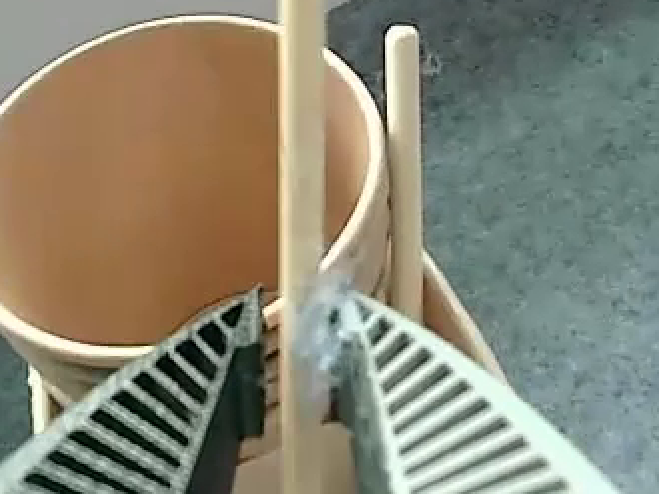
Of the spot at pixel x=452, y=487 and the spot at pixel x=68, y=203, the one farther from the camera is the spot at pixel x=68, y=203.
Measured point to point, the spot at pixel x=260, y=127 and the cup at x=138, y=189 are 3.2 cm apart.
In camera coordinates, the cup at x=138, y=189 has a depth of 20.1 cm.
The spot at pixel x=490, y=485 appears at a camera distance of 9.2 cm.
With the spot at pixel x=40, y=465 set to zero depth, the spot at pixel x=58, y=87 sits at 8.1 cm.
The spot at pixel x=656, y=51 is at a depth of 40.6 cm.
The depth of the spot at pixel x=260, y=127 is 19.4 cm.
